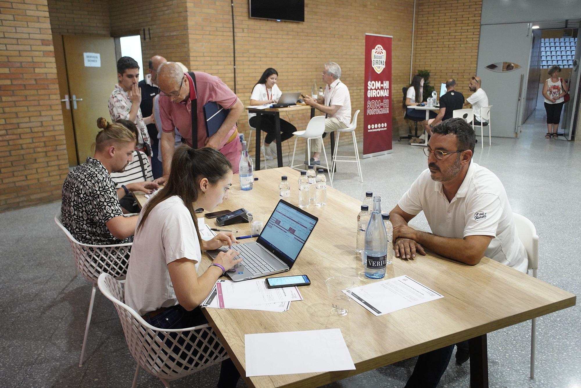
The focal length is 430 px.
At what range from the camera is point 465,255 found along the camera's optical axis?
5.71ft

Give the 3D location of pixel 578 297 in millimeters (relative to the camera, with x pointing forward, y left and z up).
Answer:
(2881, -1923, -687)

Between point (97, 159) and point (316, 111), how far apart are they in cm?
657

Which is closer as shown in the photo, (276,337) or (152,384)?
(276,337)

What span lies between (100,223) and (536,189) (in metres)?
5.36

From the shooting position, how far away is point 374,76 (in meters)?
7.06

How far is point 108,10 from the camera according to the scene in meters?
7.77

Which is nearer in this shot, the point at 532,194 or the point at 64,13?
the point at 532,194

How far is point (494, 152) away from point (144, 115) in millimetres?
6369

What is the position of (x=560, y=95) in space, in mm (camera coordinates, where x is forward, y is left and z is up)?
(9242, -5788, 2105)

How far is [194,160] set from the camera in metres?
1.65

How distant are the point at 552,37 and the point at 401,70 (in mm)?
7171

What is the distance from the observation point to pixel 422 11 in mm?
10234

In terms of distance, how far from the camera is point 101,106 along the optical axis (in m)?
7.52

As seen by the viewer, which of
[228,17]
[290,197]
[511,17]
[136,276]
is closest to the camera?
[136,276]

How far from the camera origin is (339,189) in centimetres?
577

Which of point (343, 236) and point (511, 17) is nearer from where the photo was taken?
point (343, 236)

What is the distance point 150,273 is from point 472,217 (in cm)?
134

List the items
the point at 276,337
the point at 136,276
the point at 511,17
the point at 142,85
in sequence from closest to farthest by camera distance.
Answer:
the point at 276,337 → the point at 136,276 → the point at 142,85 → the point at 511,17

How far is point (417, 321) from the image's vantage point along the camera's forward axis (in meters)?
1.37

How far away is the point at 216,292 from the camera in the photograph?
1.58 meters

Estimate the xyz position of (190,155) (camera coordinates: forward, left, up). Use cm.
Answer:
(166, 39, 15)

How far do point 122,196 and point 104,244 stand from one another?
60 cm
